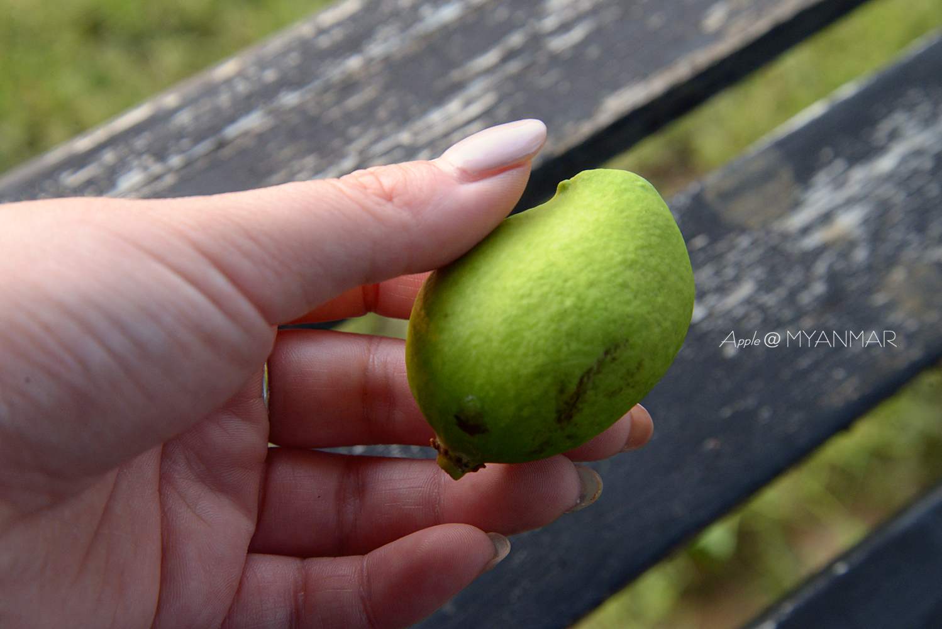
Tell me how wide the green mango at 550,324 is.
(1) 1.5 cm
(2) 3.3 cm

2

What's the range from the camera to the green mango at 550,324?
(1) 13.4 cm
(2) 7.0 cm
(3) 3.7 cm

1

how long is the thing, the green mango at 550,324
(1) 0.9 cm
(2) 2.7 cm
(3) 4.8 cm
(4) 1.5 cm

3

